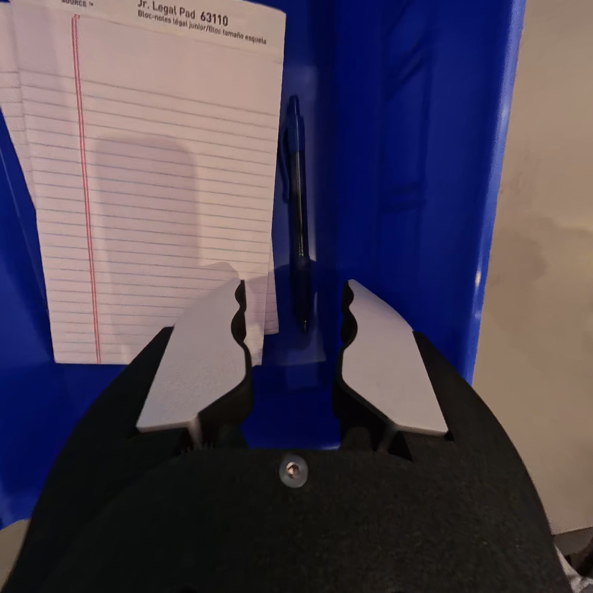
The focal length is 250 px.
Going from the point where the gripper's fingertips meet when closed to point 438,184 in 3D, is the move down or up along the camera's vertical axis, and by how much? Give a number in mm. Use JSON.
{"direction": "up", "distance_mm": 32}

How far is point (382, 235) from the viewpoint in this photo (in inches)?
4.75

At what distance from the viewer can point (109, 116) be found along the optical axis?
0.13 m

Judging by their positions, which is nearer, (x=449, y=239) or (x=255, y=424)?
(x=449, y=239)

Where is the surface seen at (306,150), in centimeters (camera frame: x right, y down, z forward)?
(0.6, -9.0, 15.3)

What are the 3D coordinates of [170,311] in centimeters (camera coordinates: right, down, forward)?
(-8.0, 1.0, 15.8)

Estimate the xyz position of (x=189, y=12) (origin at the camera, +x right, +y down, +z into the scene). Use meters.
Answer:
(-0.054, -0.143, 0.125)

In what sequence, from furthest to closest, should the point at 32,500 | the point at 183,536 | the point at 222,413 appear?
1. the point at 32,500
2. the point at 222,413
3. the point at 183,536

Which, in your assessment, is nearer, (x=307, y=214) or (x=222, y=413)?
(x=222, y=413)

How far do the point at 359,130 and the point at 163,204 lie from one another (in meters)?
0.12

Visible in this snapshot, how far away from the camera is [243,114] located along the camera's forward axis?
0.14 m

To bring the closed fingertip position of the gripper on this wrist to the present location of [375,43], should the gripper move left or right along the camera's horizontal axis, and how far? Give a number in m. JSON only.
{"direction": "right", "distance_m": 0.036}

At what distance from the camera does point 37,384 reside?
0.14 m

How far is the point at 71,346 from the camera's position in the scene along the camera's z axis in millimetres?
153

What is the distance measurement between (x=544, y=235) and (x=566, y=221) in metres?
0.02

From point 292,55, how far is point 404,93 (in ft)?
0.28

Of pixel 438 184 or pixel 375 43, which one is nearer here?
pixel 438 184

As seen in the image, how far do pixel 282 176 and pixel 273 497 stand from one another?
6.11 inches

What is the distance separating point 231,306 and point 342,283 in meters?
0.09

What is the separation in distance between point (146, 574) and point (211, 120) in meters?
0.17

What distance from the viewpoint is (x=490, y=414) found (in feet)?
0.21

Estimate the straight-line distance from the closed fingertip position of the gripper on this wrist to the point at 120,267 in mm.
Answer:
104

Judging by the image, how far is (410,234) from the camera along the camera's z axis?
4.02 inches

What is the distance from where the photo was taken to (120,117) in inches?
5.16

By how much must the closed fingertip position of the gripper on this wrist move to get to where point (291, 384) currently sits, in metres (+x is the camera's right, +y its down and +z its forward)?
(-0.003, 0.074, 0.043)

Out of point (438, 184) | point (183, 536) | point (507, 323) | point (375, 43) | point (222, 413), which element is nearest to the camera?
point (183, 536)

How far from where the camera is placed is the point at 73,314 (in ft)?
0.49
